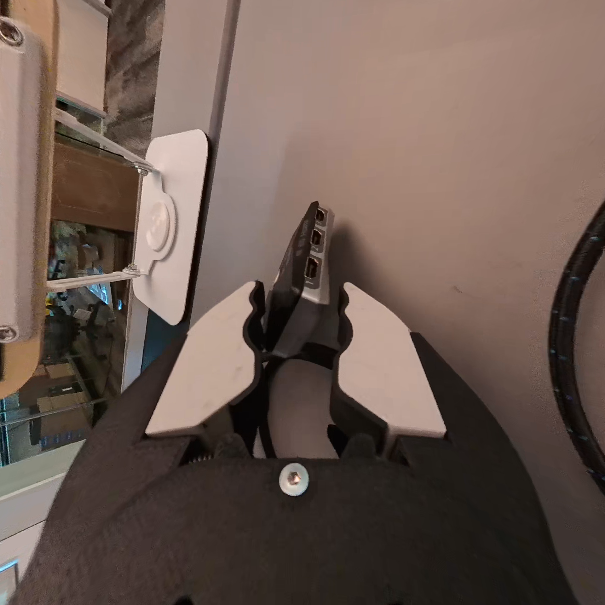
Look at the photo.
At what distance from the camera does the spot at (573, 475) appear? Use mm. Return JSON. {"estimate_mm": 104}
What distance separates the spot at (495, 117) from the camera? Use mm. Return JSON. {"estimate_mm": 120}
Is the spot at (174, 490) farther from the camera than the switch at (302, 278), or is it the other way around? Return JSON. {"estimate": "switch at (302, 278)"}
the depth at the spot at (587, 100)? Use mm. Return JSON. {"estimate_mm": 101}
